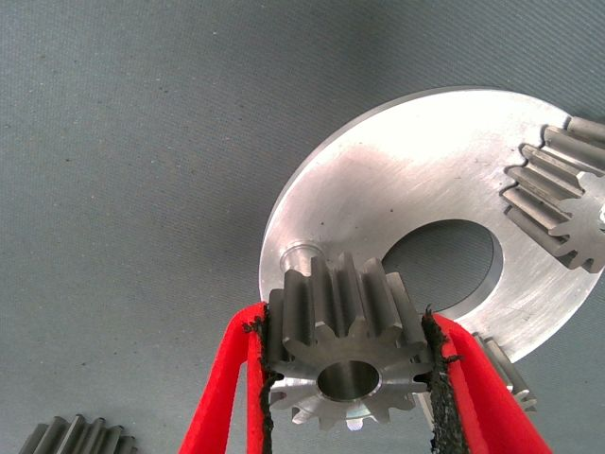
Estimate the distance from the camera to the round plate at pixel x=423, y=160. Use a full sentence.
The round plate at pixel x=423, y=160 has a depth from the camera of 119 millimetres.
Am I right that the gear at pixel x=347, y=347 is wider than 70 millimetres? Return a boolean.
False
